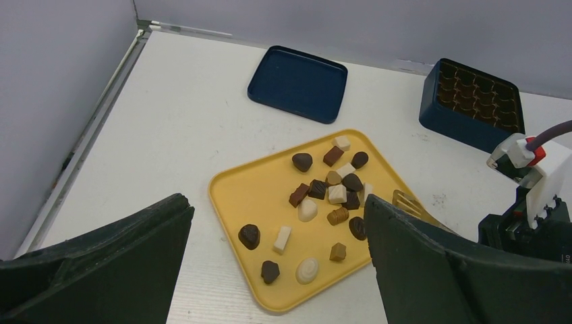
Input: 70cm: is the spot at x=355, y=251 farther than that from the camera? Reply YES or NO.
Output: NO.
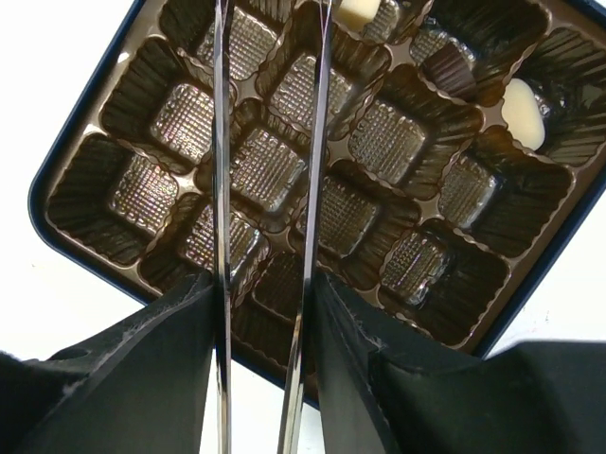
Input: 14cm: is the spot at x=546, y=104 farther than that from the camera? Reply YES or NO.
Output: YES.
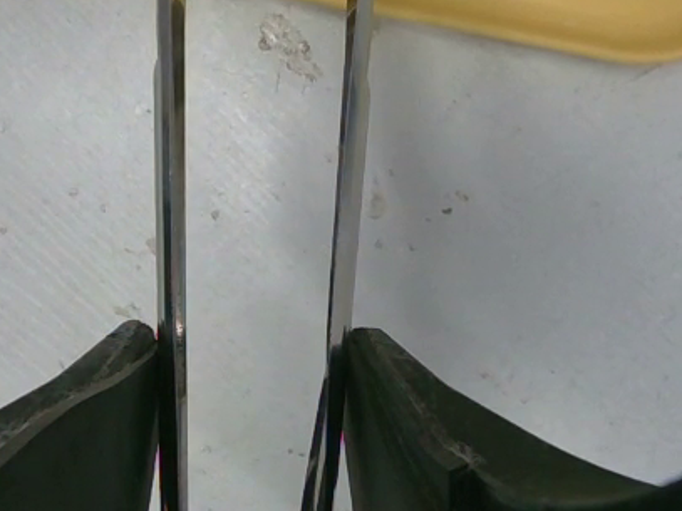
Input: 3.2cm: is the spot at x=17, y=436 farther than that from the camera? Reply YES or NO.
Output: YES.
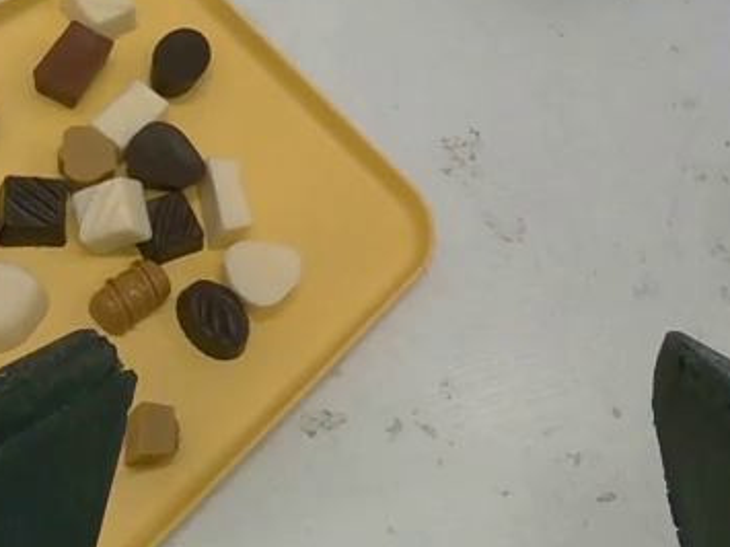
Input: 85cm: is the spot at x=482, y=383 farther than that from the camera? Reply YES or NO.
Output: NO.
